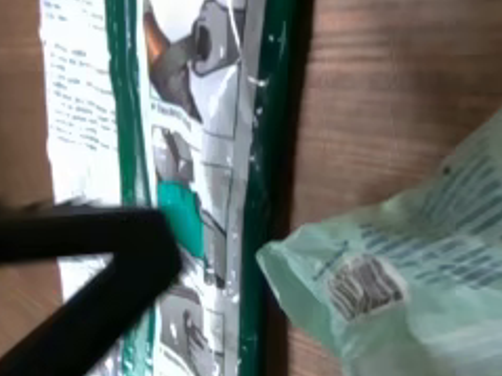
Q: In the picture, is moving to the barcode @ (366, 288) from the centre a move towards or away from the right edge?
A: Towards
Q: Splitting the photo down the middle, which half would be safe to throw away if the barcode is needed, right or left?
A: Left
